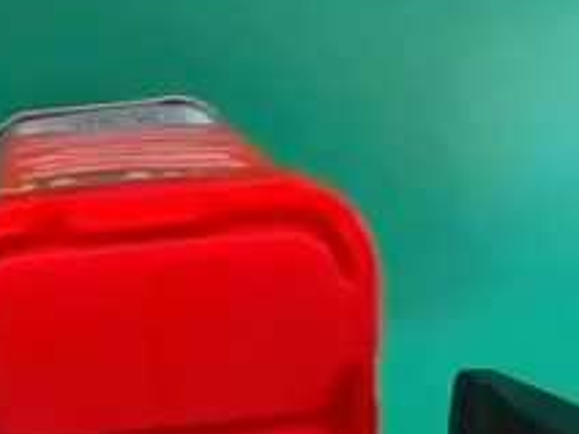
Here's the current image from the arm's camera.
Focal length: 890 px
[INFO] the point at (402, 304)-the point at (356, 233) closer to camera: the point at (356, 233)
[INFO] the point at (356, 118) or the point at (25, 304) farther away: the point at (356, 118)
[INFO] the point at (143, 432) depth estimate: 9.4 centimetres
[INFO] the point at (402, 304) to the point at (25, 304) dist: 11.5 centimetres
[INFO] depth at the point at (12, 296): 8.7 centimetres
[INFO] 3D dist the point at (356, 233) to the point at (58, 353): 3.4 centimetres
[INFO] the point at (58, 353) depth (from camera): 9.0 centimetres
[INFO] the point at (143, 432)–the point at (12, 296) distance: 2.1 centimetres
